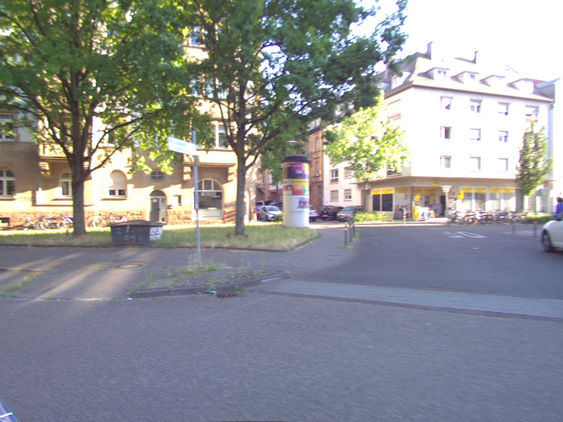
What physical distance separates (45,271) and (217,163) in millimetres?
18893

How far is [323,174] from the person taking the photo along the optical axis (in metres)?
50.0

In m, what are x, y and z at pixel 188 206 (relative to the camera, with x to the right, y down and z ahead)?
(-7.10, -0.33, 26.24)

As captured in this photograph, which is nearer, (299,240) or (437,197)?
(299,240)

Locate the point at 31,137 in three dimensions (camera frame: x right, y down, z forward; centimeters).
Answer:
(-1667, -478, 2220)

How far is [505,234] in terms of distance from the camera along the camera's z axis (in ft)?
56.8

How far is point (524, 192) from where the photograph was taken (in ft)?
128

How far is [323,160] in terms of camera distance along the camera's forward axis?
5000cm

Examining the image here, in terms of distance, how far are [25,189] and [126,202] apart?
6323mm

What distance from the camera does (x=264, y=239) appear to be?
1253 centimetres

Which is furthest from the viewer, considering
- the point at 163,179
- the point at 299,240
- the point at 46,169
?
the point at 163,179

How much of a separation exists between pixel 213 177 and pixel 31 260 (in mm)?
17784

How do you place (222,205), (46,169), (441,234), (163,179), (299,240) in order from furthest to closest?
(222,205) → (163,179) → (46,169) → (441,234) → (299,240)

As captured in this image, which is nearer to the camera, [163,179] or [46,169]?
[46,169]

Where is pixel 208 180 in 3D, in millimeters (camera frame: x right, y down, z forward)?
(-6152, -2472, 29239)

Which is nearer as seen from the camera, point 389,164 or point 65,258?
point 65,258

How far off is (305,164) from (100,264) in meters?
12.7

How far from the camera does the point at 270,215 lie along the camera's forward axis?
3326 cm

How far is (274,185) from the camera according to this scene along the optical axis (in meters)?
57.2

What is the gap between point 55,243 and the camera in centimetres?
1293

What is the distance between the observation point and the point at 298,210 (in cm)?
1904

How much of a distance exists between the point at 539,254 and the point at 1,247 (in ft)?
58.9

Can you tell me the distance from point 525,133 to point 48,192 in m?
38.5
